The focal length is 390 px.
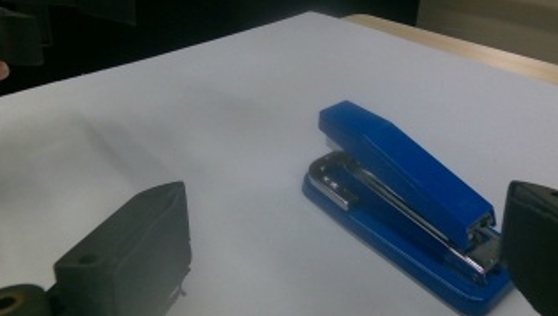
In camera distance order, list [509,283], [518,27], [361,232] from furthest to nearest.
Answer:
1. [518,27]
2. [361,232]
3. [509,283]

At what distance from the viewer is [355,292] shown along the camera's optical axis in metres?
0.185

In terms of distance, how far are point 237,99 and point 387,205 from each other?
0.704ft

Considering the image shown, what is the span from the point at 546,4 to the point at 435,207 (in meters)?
1.377

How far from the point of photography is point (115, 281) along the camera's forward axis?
6.2 centimetres

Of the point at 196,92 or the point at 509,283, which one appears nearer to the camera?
the point at 509,283

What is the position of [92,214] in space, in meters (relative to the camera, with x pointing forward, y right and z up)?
(0.261, -0.122, -0.038)

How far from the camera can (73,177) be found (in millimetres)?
299

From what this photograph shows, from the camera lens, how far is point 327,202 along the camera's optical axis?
22.7cm

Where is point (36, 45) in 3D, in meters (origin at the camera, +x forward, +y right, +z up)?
(0.191, -0.113, 0.053)

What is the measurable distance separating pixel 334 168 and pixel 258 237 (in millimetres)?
62

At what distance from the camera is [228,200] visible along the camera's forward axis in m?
0.255

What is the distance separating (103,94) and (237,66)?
14.6 centimetres

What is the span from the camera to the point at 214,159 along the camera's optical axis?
0.975 ft

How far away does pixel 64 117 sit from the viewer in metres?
0.388

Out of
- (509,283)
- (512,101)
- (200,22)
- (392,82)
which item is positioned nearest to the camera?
(509,283)

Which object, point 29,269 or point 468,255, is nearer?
point 468,255

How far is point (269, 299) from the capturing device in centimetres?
18.9

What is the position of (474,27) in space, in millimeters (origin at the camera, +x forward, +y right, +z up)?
(1392, 727, 486)

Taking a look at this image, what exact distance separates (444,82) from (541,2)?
3.805 ft

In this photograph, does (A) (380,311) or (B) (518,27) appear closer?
(A) (380,311)

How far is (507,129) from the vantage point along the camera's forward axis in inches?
11.21

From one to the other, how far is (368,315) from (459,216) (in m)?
0.063
